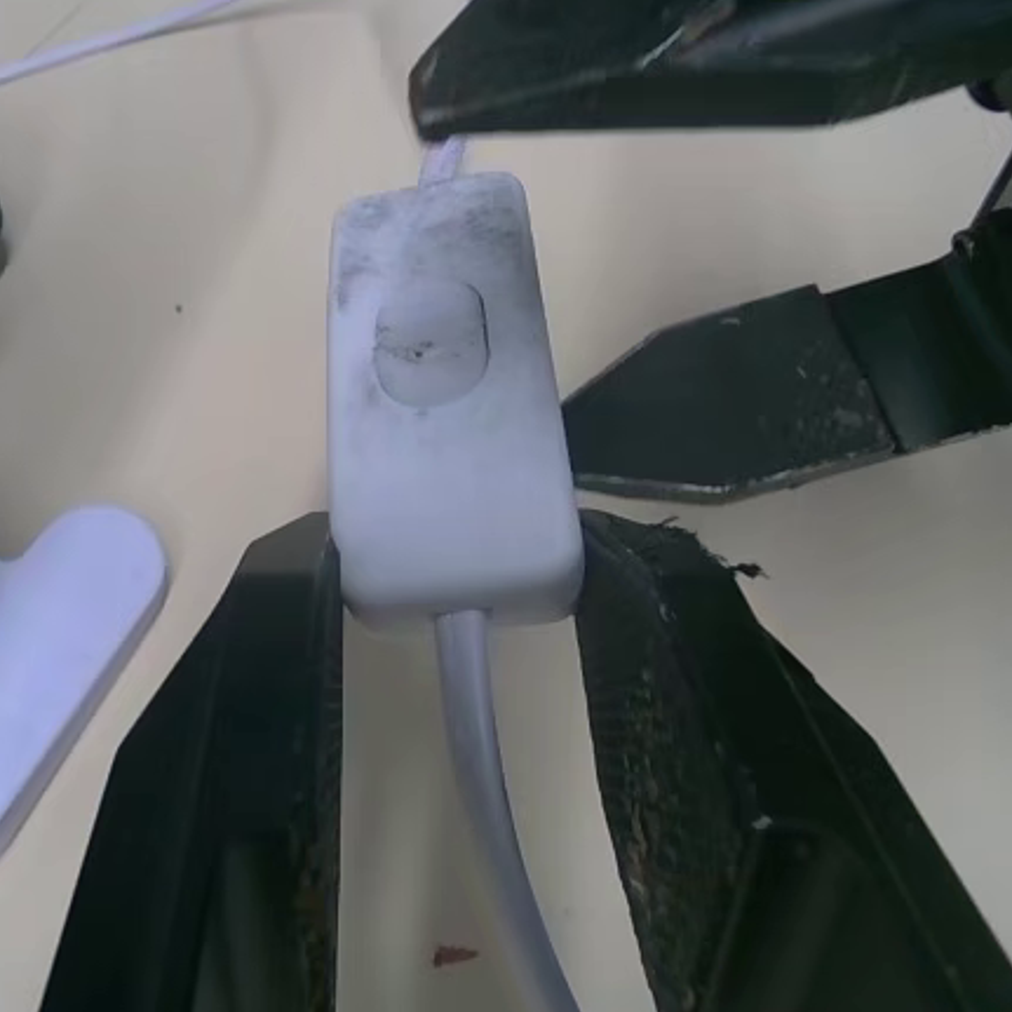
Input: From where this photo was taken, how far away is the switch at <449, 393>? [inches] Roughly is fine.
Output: Around 4 inches
